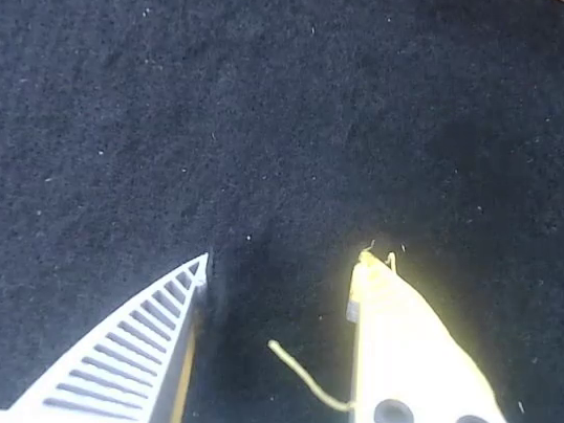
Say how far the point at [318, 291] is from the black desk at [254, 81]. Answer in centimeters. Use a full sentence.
Going straight from the point at [318, 291] to the black desk at [254, 81] covers 7.7 cm.

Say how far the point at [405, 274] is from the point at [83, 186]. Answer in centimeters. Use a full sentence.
Going straight from the point at [405, 274] to the point at [83, 186] covers 11.2 cm.

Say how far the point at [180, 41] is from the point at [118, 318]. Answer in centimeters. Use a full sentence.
Going straight from the point at [180, 41] to the point at [118, 318] covers 10.6 cm.

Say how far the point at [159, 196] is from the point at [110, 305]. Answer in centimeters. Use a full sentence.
Going straight from the point at [159, 196] to the point at [110, 305] covers 3.9 cm.

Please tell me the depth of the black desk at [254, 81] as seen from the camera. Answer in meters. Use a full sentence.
In this image, the depth of the black desk at [254, 81] is roughly 0.170 m.

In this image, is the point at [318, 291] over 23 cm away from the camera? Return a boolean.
false

